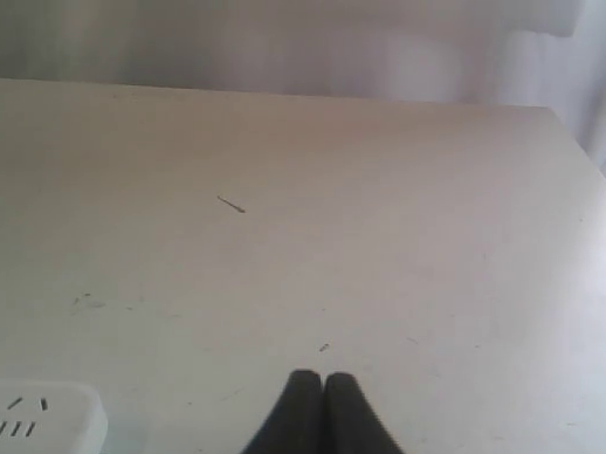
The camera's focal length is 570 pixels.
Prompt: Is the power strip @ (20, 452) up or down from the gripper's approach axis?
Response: down

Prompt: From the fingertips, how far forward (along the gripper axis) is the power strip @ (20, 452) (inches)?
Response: 3.7

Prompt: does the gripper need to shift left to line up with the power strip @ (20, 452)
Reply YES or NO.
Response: YES.

